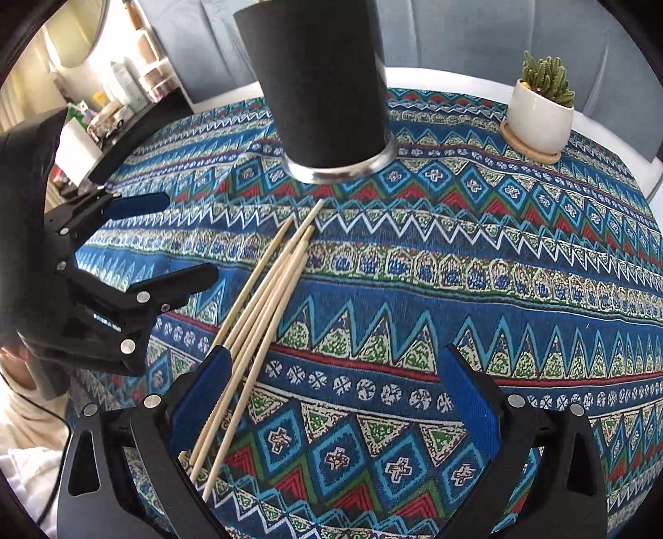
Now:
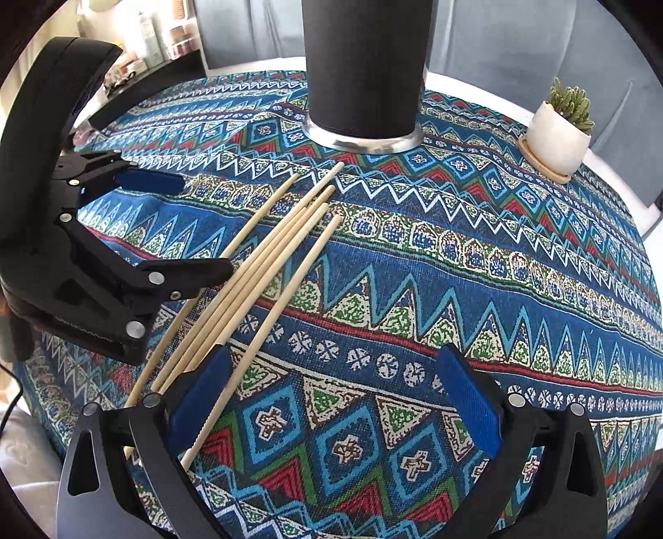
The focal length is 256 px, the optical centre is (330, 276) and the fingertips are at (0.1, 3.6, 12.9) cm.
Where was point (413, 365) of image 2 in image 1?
[390, 387]
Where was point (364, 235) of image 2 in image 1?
[342, 271]
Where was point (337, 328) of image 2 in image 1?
[324, 361]
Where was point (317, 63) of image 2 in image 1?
[275, 99]
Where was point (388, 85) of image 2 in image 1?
[344, 113]
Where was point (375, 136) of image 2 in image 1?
[348, 162]
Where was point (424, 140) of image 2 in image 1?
[399, 152]
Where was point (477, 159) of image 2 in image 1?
[454, 162]
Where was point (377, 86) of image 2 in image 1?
[335, 112]
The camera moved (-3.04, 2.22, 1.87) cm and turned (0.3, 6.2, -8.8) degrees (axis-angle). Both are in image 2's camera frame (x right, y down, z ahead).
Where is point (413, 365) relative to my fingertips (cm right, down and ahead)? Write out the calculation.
In image 1: (390, 387)
Lens distortion: small
Corrected for the turn = (390, 387) rotated by (-0.3, -6.2, 8.8) degrees = (344, 393)
Shift in x = 344 - 413 = -69 px
Pixels from centre = 344 - 330 = 14 px
Depth = (focal length * move right - pixels from centre * move ahead) / shift = (256 * (-3.04) - 14 * 1.87) / (-69) = (-778.24 - 26.18) / (-69) = -804.42 / (-69) = 11.7 cm
Right of the camera ≈ 4.1 cm
Down from the camera ≈ 4.5 cm
Offset = (right, down, depth) - fingertips = (4.1, 4.5, 11.7) - (0.1, 3.6, 12.9) = (4.0, 0.9, -1.2) cm
Between the fingers? maybe
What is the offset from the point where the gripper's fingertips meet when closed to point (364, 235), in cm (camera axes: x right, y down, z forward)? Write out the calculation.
In image 1: (342, 271)
Lens distortion: small
Corrected for the turn = (342, 271) rotated by (-0.3, -6.2, 8.8) degrees = (315, 272)
Shift in x = 315 - 364 = -49 px
Pixels from centre = 315 - 330 = -15 px
Depth = (focal length * move right - pixels from centre * move ahead) / shift = (256 * (-3.04) - (-15) * 1.87) / (-49) = (-778.24 - (-28.05)) / (-49) = -750.19 / (-49) = 15.3 cm
Right of the camera = (x - centre x) * depth / focal length = (364 - 330) * 15.3 / 256 = 2.0 cm
Down from the camera = (y - centre y) * depth / focal length = (235 - 276) * 15.3 / 256 = -2.5 cm
Offset = (right, down, depth) - fingertips = (2.0, -2.5, 15.3) - (0.1, 3.6, 12.9) = (1.9, -6.1, 2.4) cm
Between the fingers? no
